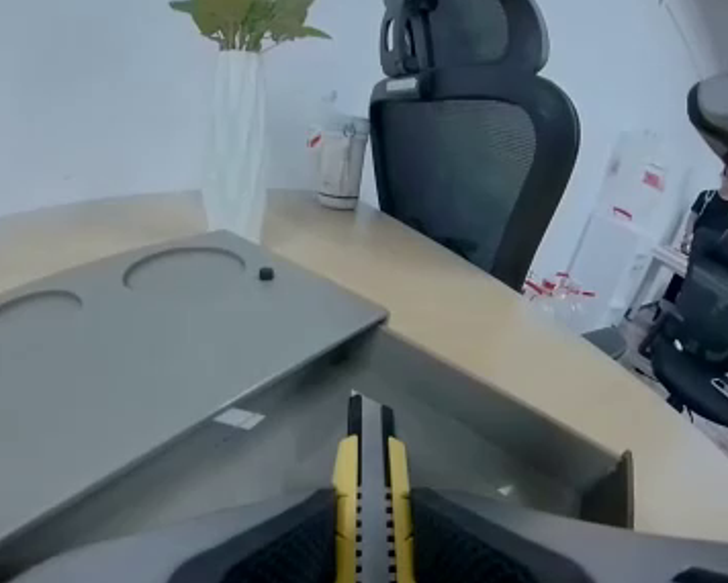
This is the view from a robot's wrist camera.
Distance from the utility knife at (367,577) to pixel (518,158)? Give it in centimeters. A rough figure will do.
approx. 40 cm
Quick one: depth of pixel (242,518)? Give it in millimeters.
approx. 63 mm
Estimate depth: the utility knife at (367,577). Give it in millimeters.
approx. 68 mm
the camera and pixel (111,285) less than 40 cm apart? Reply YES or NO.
YES
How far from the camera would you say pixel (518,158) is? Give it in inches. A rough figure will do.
approx. 13 in
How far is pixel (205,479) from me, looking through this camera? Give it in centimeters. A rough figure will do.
approx. 11 cm
